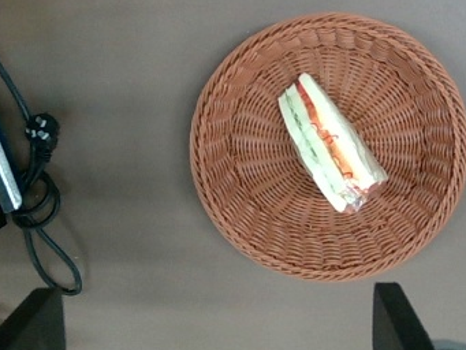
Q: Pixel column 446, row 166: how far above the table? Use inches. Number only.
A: 2
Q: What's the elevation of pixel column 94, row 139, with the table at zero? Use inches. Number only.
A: 0
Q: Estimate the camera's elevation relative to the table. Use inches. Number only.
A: 23
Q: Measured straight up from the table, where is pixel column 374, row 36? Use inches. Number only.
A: 2
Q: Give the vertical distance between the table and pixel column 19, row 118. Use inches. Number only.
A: 0
